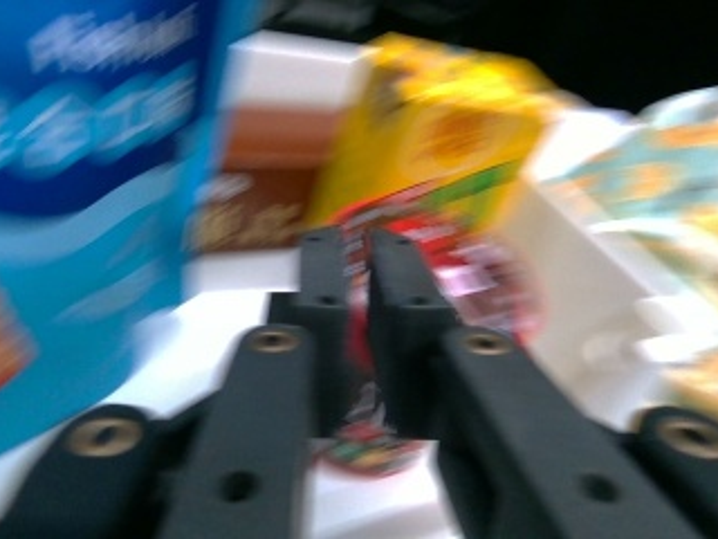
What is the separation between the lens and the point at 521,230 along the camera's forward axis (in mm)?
209

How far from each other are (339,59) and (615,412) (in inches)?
7.58

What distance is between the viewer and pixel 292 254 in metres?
0.237

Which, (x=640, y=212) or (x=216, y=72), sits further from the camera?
(x=640, y=212)

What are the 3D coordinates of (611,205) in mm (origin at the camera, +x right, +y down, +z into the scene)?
(106, -27, 213)

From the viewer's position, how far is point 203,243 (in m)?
0.210

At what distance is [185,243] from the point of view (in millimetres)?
164

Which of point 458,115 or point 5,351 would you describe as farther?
point 458,115

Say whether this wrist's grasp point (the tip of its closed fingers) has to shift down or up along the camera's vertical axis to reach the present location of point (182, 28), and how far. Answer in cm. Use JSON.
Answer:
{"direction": "up", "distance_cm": 6.1}

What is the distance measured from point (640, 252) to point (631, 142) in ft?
0.243

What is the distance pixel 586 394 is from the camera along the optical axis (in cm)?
15.7

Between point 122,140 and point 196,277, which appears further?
point 196,277

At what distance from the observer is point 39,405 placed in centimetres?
13.2

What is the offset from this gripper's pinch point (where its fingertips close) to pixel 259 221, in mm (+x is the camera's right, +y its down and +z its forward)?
(-46, -28, 101)

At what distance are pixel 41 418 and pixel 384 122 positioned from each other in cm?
14.4

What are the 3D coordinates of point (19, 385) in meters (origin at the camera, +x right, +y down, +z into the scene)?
(-0.090, 0.031, 0.121)

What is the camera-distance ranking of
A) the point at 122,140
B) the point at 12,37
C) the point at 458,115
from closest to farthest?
the point at 12,37
the point at 122,140
the point at 458,115

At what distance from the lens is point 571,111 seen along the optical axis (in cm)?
58.0

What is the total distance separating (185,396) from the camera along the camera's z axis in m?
0.167

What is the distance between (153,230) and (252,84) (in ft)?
0.392

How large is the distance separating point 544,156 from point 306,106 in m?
0.279

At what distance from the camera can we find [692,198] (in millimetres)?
214

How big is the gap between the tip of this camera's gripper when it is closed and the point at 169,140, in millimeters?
64

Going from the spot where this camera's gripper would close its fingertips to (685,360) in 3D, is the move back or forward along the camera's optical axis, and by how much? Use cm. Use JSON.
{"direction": "forward", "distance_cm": 3.0}

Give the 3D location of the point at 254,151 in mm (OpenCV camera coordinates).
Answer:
(-43, -48, 197)

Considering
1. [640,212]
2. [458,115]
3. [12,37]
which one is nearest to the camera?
[12,37]

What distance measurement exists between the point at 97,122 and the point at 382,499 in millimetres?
142
